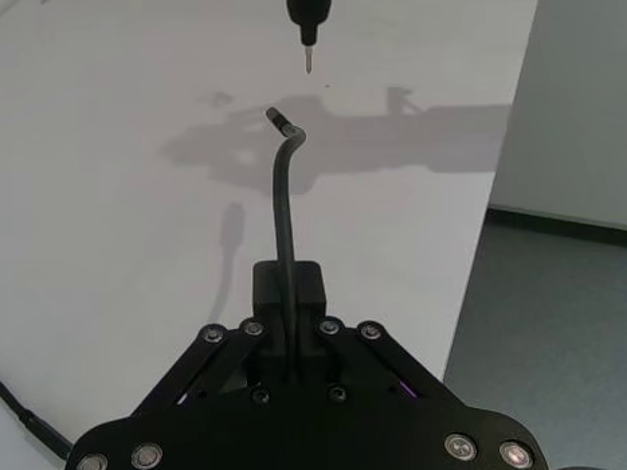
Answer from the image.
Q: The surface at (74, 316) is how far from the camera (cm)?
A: 29.9 cm, roughly.
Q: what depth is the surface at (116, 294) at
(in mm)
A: Its depth is about 306 mm.
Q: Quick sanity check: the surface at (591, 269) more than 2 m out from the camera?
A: No
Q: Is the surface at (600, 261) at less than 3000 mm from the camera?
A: Yes
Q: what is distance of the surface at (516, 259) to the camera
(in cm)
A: I'd say 128.1 cm.
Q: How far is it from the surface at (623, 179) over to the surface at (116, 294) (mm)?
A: About 1120 mm, straight-line.
